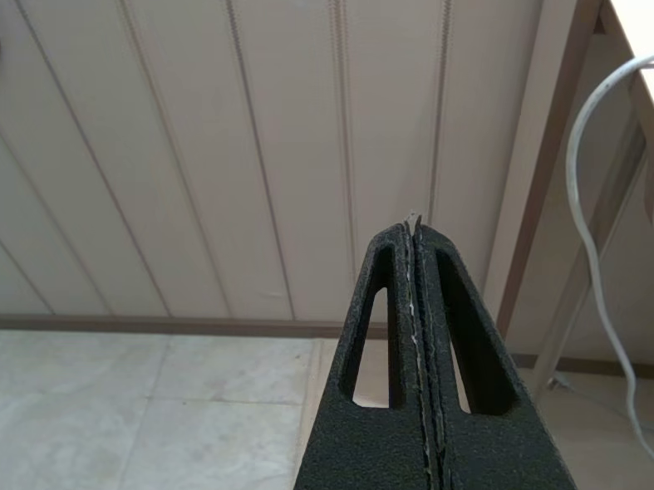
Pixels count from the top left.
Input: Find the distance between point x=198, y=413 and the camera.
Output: approximately 0.899 m
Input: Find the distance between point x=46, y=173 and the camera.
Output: approximately 0.779 m
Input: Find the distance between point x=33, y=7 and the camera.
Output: approximately 0.614 m
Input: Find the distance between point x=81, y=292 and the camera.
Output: approximately 0.958 m
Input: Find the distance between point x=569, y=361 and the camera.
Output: approximately 0.962 m
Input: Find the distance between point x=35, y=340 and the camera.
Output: approximately 1.008 m
